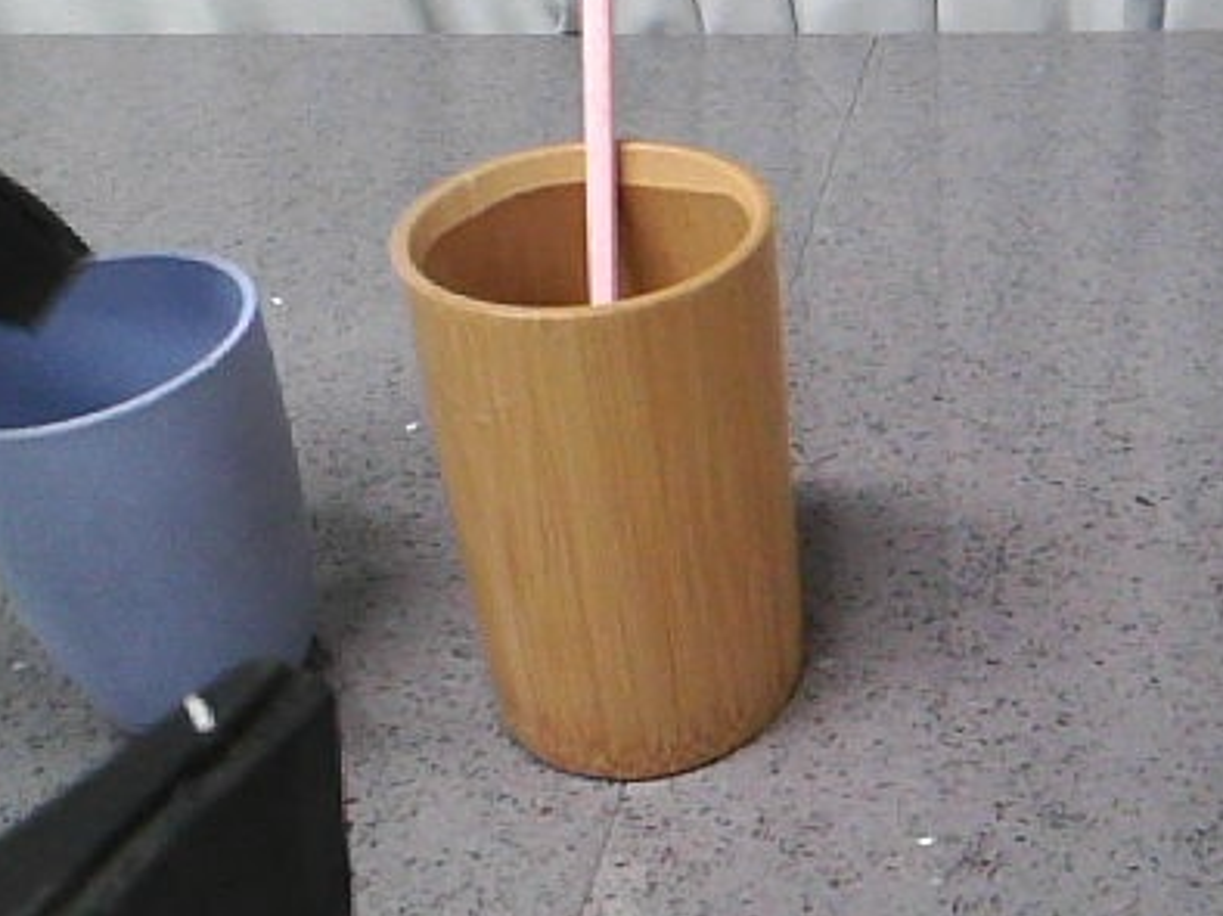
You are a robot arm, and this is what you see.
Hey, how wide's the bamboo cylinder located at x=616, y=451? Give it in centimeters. 7.6 cm
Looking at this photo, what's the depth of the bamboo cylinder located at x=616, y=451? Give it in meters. 0.309 m
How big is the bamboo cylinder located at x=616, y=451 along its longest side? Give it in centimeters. 14.8 cm
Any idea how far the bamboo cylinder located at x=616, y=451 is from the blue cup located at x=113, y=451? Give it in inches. 4.3 in
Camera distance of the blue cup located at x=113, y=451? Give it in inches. 12.8 in
